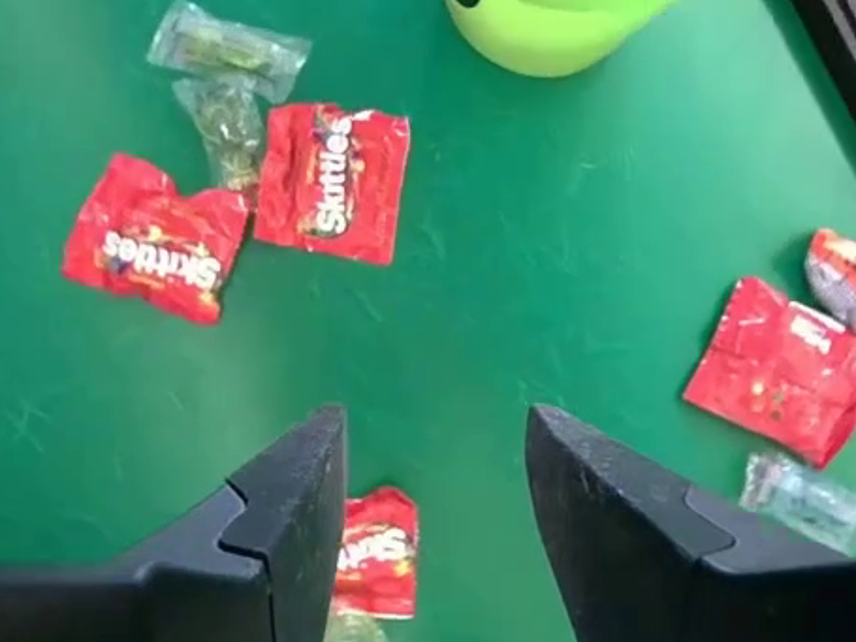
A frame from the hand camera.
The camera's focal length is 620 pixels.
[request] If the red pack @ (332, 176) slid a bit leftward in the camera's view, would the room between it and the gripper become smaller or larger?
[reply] Larger.
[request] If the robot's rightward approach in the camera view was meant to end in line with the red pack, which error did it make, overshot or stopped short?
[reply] Overshot.
